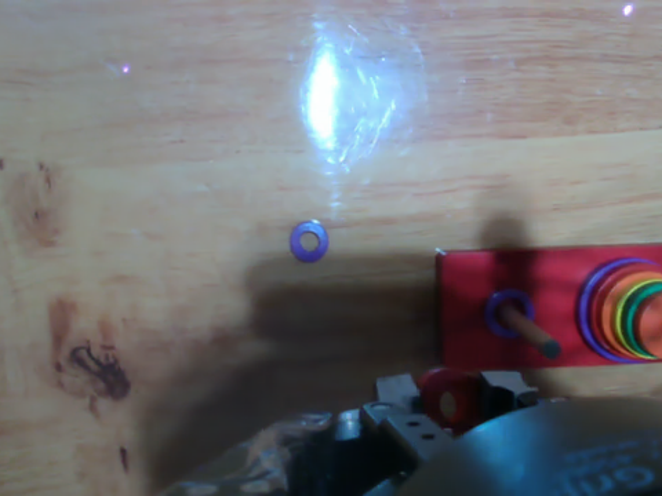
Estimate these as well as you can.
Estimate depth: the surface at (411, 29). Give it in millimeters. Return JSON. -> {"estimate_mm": 302}
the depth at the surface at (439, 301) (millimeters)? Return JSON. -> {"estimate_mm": 311}
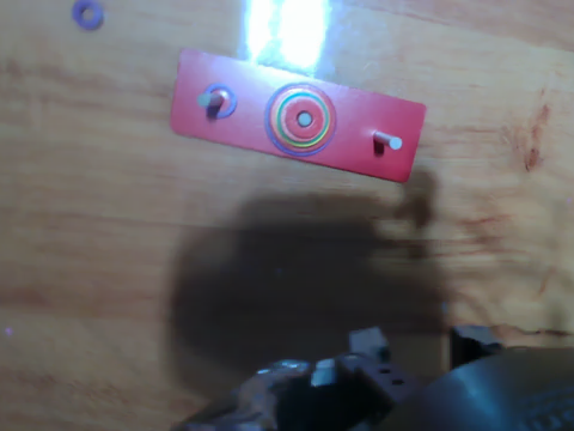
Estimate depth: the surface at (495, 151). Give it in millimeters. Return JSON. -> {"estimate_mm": 408}
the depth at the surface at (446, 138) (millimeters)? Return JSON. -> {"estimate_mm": 406}
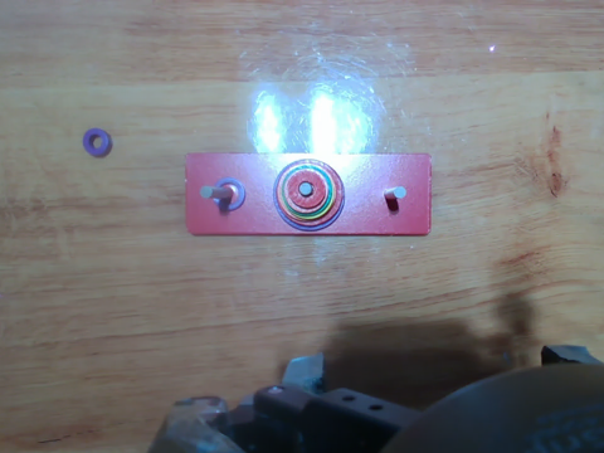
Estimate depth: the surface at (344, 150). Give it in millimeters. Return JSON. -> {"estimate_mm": 423}
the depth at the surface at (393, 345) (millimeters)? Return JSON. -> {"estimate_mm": 423}
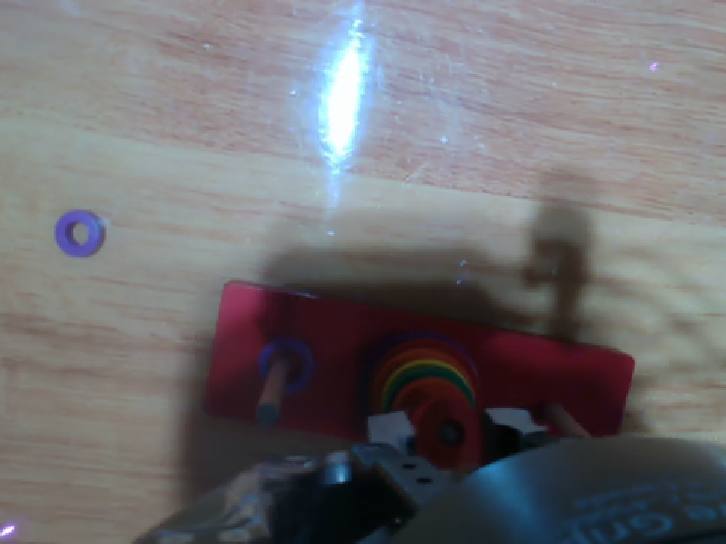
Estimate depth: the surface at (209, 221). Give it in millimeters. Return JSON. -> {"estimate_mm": 293}
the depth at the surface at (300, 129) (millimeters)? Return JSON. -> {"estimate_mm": 290}
